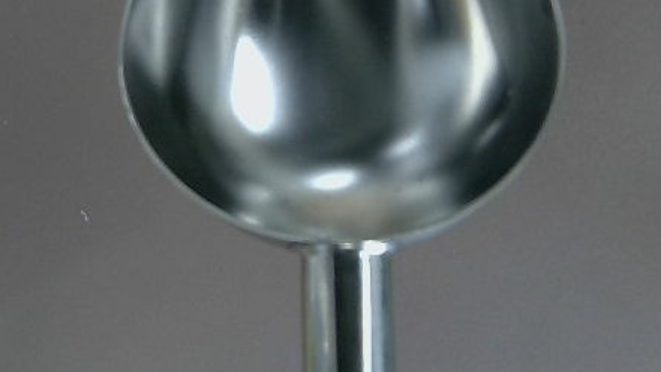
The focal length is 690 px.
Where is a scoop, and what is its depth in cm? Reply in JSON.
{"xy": [342, 29], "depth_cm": 12.9}
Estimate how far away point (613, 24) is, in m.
0.356
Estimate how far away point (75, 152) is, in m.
0.334
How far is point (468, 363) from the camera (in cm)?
32.9
